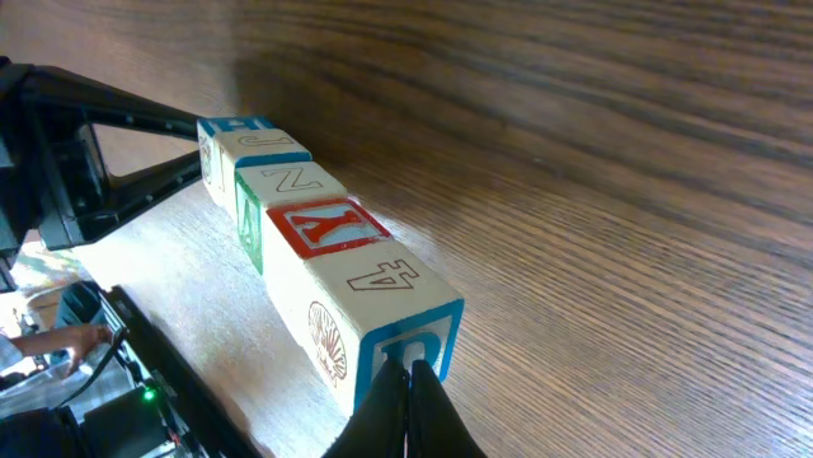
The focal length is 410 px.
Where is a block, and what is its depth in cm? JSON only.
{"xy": [241, 141], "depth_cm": 16.2}
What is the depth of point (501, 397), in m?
0.152
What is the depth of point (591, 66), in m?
0.102
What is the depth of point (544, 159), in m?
0.116
